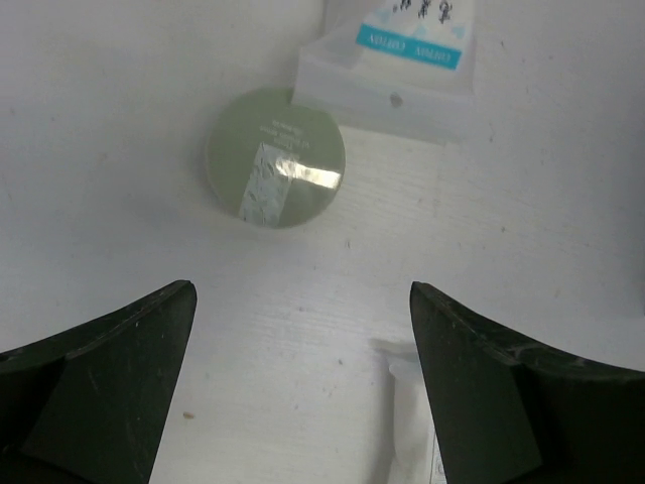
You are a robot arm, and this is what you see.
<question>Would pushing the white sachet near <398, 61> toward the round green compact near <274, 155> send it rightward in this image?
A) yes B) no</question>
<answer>B</answer>
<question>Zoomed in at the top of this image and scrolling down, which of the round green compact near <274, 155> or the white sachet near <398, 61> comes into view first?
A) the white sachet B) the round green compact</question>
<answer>A</answer>
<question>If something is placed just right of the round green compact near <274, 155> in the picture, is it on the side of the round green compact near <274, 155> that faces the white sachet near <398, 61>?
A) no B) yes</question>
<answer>B</answer>
